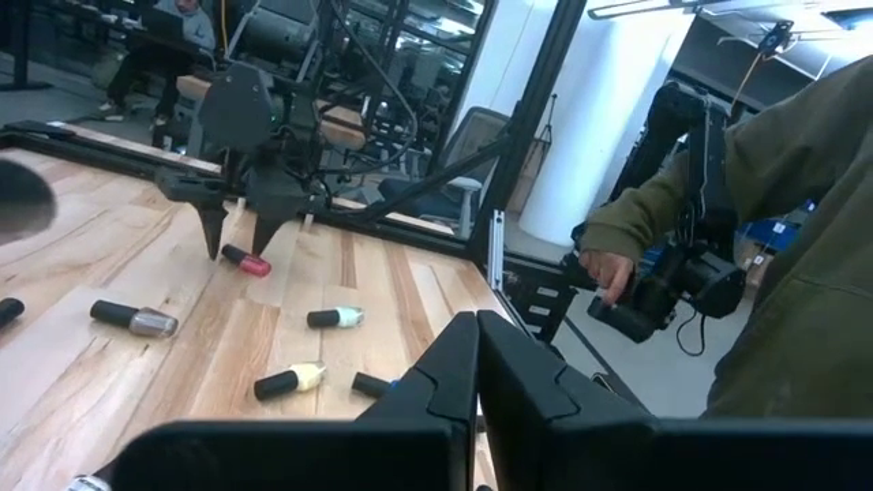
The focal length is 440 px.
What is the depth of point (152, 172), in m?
0.672
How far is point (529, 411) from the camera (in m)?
0.064
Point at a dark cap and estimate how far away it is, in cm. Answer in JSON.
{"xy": [274, 386], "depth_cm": 35.0}
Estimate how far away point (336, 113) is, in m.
2.163
